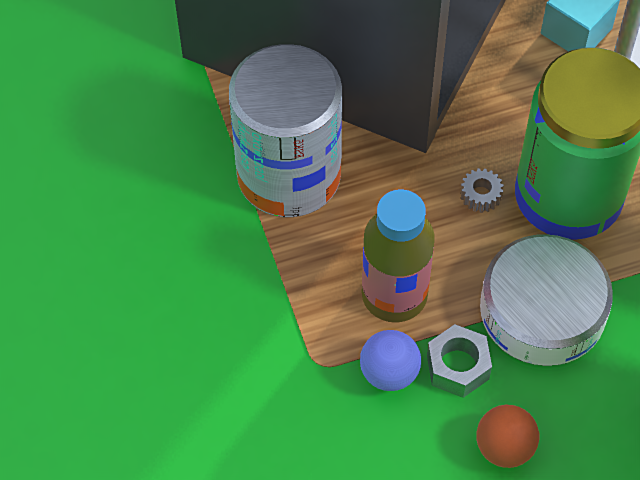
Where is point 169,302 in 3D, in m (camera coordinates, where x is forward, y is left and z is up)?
(1.047, 0.103, -0.043)

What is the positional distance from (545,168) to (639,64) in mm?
169

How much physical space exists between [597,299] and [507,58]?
0.744ft

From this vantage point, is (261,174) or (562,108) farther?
(261,174)

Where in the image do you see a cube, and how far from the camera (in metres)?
[578, 22], 1.112 metres

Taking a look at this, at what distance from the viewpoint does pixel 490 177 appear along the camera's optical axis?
1.079 metres

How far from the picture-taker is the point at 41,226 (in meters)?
1.076

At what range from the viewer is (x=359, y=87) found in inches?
42.18

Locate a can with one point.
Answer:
(287, 129)

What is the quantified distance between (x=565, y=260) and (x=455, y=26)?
218 mm

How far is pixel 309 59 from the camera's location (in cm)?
100.9

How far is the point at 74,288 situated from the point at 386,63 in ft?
0.861

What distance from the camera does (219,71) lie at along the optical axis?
1138 mm

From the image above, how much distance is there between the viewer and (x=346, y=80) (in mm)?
1072

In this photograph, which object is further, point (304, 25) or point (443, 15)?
point (304, 25)

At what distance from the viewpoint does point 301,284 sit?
105.1cm

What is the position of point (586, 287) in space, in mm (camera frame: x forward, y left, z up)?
(1009, -175, -31)

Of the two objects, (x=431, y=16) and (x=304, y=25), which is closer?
(x=431, y=16)

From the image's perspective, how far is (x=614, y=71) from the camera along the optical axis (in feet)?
3.211
